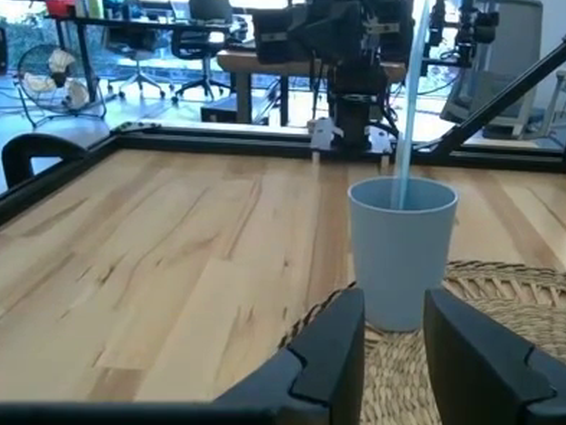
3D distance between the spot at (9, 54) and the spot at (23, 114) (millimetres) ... 732
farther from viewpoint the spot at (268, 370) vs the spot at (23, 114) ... spot at (23, 114)
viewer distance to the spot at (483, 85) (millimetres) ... 2410
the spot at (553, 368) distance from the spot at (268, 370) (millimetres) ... 41
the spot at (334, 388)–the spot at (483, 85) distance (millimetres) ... 2680
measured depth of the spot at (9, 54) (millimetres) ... 4594
